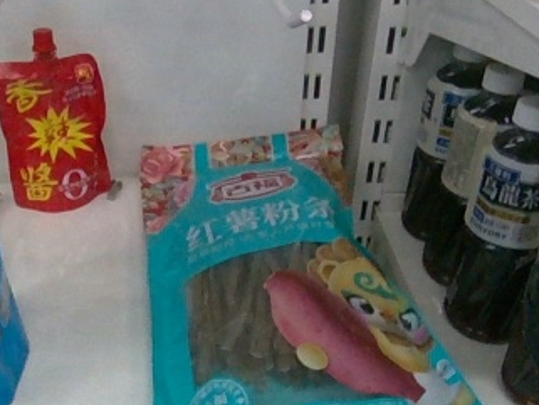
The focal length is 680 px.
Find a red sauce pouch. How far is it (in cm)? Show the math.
Pixel: (52, 140)
Edges: (2, 130), (106, 108)
Apparent size = √((106 − 2)² + (130 − 108)²) = 106 px
Physical size ≈ 9.6 cm
Depth = focal length × physical size / apparent size = 680 × 9.6 / 106 = 61.6 cm
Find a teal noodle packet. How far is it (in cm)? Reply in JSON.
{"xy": [303, 358], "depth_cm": 42.4}
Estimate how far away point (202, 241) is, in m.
0.56
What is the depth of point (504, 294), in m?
0.53
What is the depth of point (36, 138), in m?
0.62
